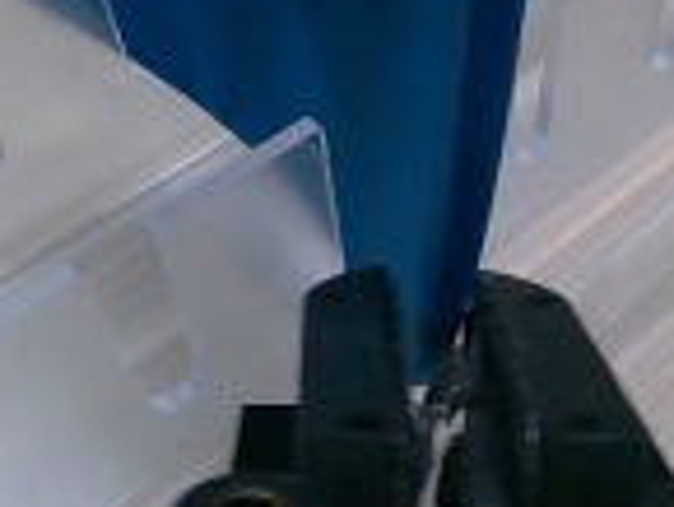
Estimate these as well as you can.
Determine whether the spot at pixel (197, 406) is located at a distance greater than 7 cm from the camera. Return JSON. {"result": true}
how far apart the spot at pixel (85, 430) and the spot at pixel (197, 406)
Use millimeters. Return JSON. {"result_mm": 22}
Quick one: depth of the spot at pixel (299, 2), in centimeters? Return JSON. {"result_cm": 13.6}
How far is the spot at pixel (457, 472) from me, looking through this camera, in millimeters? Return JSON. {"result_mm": 91}
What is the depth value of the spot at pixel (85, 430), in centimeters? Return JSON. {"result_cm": 14.6}
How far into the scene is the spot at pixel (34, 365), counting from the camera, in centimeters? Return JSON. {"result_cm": 12.9}
